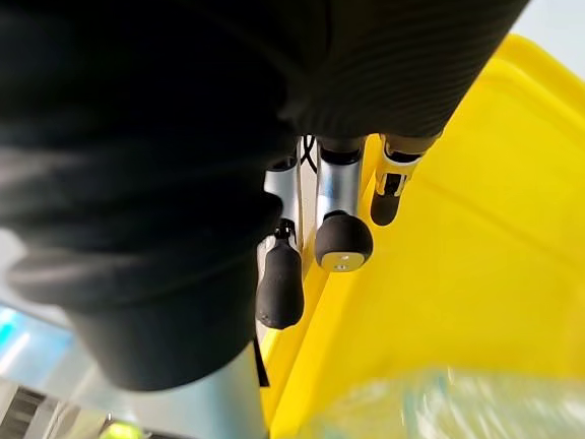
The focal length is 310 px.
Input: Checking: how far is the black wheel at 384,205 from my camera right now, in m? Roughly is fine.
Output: Around 0.15 m.
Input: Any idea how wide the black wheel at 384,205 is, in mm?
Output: That'd be about 13 mm.
